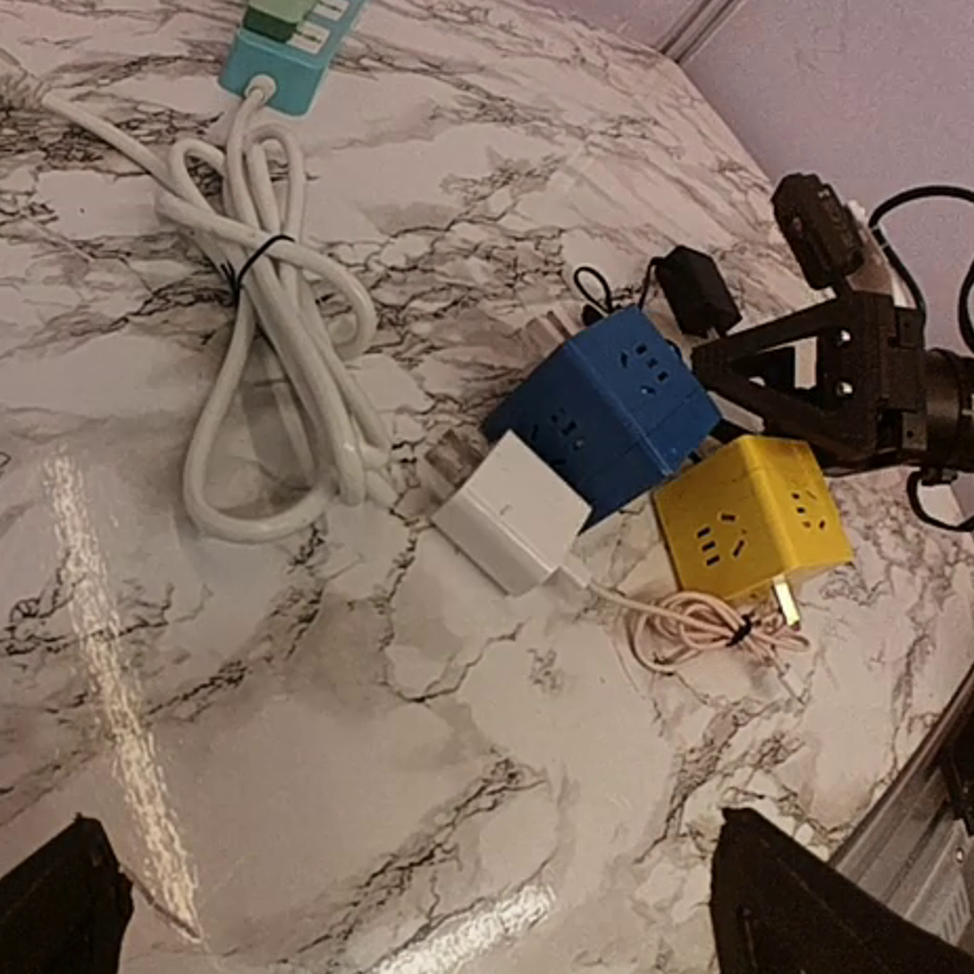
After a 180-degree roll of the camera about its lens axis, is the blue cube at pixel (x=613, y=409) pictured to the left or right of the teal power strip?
left
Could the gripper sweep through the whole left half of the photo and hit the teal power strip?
yes
